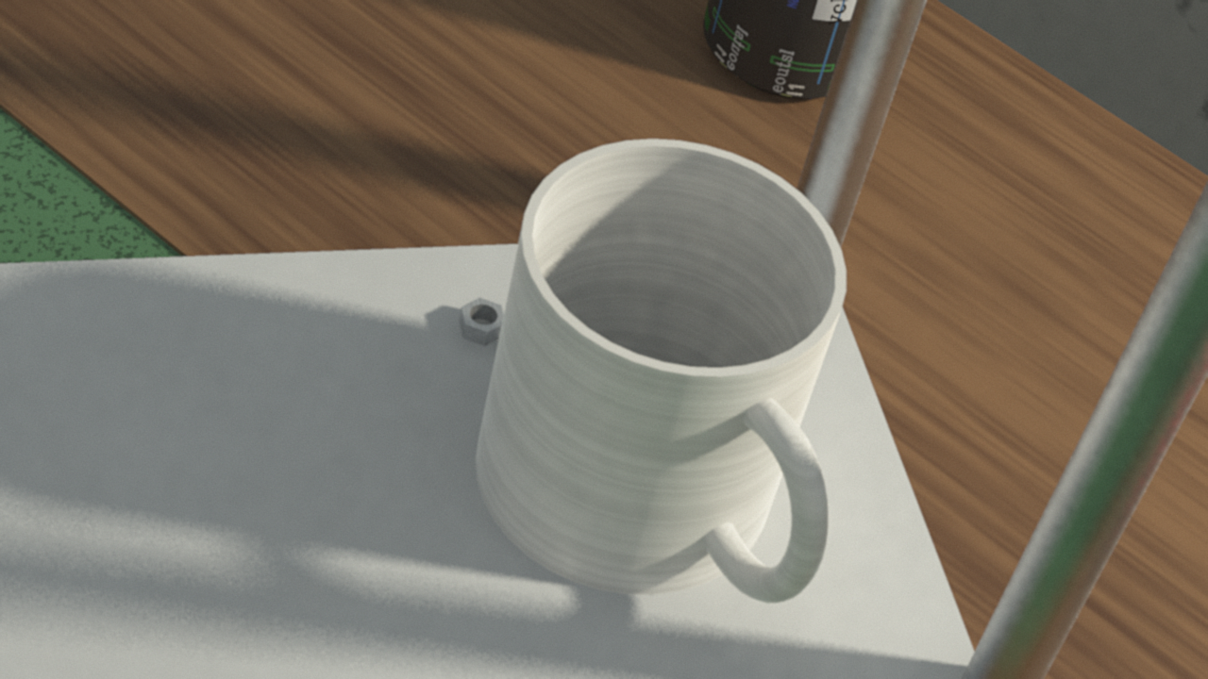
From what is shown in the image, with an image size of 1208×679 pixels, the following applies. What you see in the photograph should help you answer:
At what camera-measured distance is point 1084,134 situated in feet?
2.858

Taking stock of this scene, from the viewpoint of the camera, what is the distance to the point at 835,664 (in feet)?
2.196

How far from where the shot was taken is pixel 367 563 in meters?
0.665

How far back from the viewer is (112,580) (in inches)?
25.45

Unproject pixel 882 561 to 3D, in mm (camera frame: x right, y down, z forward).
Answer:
(83, 66, 698)

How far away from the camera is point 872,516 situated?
2.327 ft

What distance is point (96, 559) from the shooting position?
65.0 cm

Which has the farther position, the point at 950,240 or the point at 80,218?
the point at 950,240

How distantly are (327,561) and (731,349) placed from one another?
0.139m

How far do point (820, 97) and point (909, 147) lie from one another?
3.7 cm

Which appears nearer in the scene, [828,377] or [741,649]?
[741,649]

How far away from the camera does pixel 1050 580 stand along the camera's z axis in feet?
2.019

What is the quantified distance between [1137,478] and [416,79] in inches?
13.41

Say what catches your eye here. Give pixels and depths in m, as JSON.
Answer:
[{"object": "mug", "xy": [644, 431], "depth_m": 0.622}]

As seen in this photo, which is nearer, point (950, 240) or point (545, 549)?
point (545, 549)

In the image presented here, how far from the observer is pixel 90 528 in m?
0.657

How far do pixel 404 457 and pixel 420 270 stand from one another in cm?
7.8

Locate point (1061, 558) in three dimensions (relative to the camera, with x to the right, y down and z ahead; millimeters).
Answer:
(119, 57, 609)
